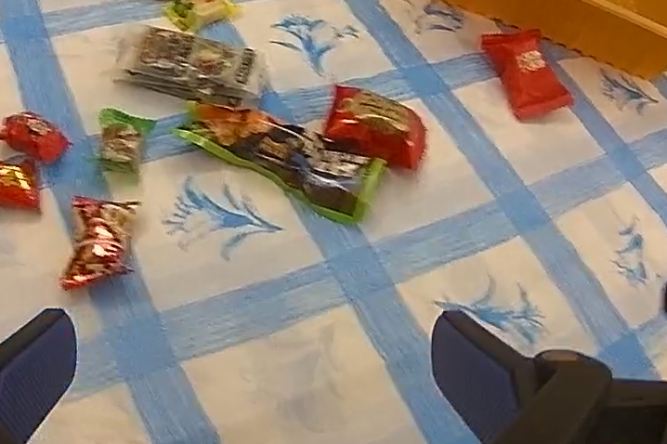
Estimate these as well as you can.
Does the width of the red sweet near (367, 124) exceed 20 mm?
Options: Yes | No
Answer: Yes
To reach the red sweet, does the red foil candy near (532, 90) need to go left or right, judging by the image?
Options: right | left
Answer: left
